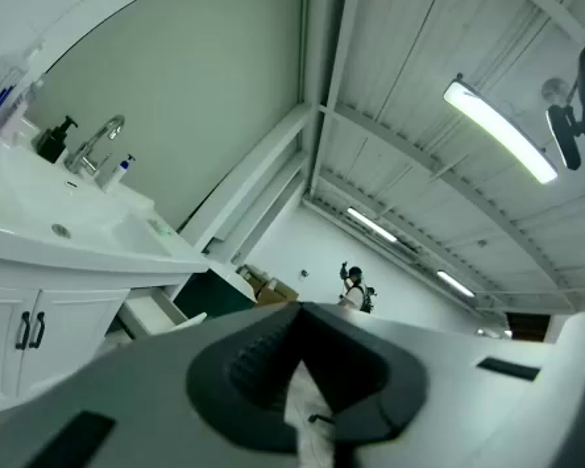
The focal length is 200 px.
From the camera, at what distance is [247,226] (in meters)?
2.643

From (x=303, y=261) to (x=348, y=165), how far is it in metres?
2.345

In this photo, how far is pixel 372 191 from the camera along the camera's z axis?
3.093 m

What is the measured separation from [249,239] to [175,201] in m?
1.947

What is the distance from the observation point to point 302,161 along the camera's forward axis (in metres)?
2.775

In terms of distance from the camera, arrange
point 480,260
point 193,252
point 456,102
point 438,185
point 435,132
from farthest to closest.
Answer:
point 480,260 → point 438,185 → point 435,132 → point 456,102 → point 193,252

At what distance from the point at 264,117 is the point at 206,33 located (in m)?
0.986

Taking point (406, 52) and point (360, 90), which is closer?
point (406, 52)

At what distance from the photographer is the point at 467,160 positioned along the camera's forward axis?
150.7 cm

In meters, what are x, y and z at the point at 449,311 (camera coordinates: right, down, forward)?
(4.006, 2.139, 4.240)

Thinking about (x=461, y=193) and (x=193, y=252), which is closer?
(x=193, y=252)

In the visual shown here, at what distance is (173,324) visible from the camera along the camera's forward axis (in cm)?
73.2

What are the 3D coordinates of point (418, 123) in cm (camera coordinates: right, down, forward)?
(125.9, -107.7, 158.0)

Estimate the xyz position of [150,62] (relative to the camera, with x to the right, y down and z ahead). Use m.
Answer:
(-0.639, -0.723, 0.577)

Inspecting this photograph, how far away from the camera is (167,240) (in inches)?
30.22

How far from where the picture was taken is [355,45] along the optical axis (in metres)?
1.228

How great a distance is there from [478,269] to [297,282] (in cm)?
366.1

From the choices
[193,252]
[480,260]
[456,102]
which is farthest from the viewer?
[480,260]

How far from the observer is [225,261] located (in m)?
2.587

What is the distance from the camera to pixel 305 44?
122.0 centimetres

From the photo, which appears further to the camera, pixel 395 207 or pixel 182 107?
pixel 395 207

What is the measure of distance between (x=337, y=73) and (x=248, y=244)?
272.4 centimetres

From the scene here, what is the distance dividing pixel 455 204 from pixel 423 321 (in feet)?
11.380
